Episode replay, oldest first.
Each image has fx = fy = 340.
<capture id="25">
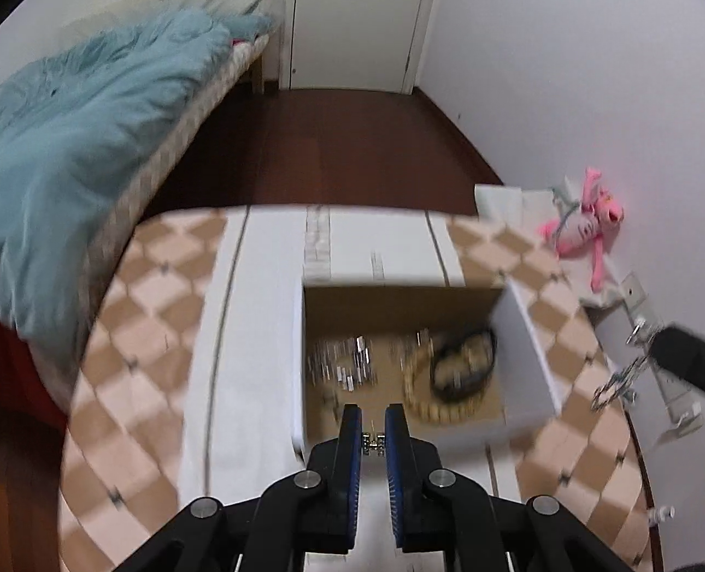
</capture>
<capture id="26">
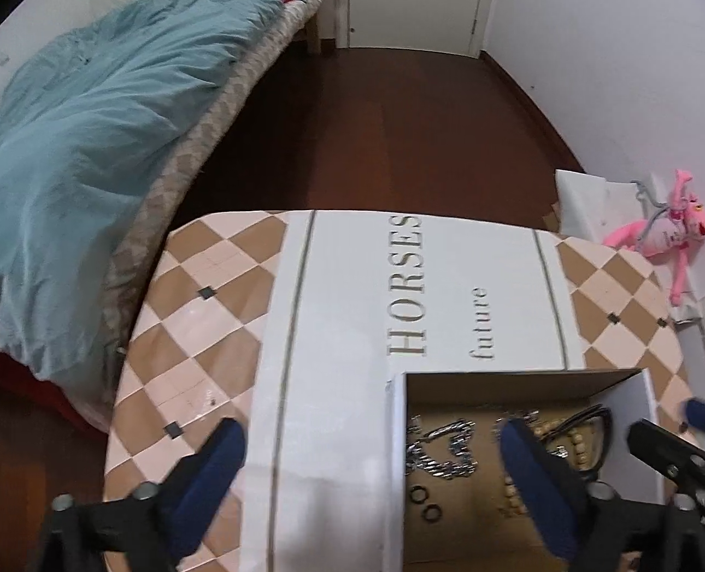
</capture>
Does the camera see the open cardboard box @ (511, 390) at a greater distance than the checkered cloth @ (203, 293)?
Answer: no
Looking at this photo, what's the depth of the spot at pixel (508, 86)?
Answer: 59 inches
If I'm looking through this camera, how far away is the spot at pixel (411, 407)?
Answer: 8 inches
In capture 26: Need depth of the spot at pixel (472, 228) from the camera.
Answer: 12 inches
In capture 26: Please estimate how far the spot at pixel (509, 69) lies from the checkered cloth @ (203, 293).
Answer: 77 inches
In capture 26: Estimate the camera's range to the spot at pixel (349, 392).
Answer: 9 inches
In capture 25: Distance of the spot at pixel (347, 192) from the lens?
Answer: 47 inches
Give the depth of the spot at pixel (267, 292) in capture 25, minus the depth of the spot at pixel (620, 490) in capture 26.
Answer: 7 inches
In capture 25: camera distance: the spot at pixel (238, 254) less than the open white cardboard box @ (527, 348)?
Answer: no
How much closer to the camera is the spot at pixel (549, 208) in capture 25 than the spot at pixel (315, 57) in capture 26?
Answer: 30 inches
